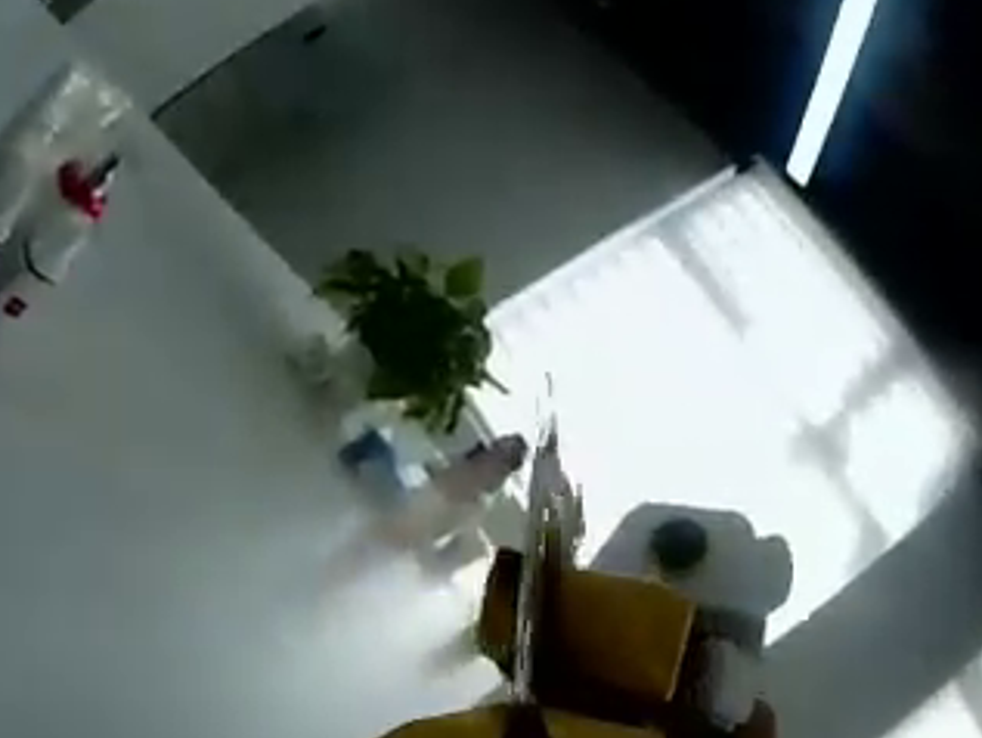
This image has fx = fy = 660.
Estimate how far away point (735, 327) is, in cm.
261.4
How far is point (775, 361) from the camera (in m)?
2.575
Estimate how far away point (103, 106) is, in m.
0.290
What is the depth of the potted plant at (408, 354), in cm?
125.2
